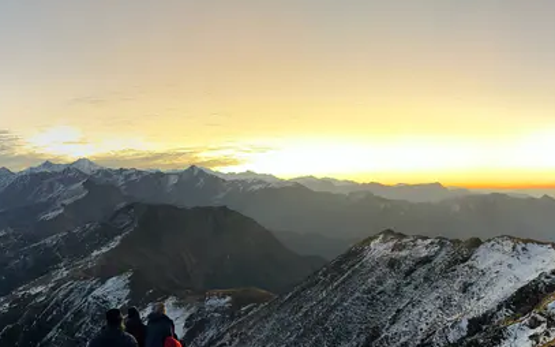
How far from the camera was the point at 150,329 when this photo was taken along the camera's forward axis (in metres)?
17.4

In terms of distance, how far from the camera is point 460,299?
77166 millimetres

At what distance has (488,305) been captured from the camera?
6939cm

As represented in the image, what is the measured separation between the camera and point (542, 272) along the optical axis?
234 ft

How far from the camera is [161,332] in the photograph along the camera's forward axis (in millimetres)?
17348

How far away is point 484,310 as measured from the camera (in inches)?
2673

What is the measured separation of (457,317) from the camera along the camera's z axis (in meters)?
70.1
